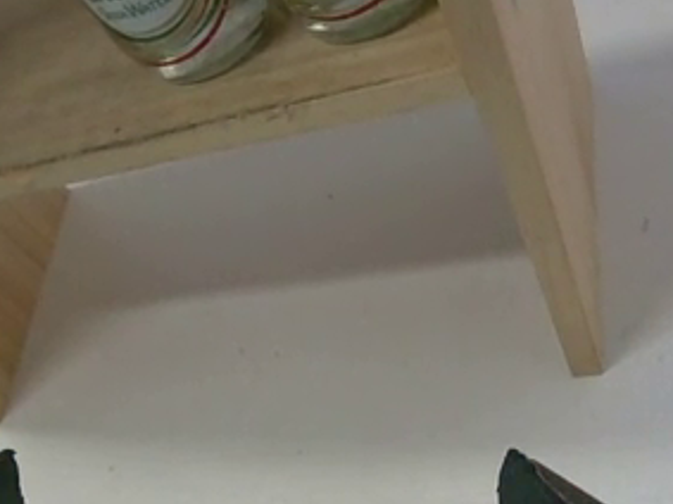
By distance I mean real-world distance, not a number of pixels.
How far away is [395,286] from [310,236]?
0.246 feet

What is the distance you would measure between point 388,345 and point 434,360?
0.029 metres

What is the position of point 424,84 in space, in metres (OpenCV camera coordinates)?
(0.029, -0.055, 0.322)

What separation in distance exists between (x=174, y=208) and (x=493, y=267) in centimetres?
24.1

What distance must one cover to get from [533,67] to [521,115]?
0.124ft

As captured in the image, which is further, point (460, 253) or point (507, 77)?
point (460, 253)

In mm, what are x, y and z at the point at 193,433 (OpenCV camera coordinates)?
(-83, 106, 535)

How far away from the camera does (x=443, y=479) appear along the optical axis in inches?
18.14

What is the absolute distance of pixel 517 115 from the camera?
0.327 m

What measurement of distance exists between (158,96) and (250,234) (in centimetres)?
24.7

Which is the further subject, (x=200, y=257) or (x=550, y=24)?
(x=200, y=257)

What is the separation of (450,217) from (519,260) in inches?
2.16

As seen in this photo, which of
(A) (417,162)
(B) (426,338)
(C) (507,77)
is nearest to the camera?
(C) (507,77)

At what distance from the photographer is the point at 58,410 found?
58.6 cm

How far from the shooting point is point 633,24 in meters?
0.592

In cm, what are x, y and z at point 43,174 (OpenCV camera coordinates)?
(-11.8, -3.1, 37.6)

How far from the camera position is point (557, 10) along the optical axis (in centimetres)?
45.4

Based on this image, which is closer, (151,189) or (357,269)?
(357,269)

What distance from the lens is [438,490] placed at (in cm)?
45.8

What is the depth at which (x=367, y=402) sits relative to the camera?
503mm

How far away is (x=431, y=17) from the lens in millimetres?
333

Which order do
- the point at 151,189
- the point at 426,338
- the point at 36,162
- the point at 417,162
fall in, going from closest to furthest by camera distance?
1. the point at 36,162
2. the point at 426,338
3. the point at 417,162
4. the point at 151,189

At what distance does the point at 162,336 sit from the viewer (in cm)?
58.9
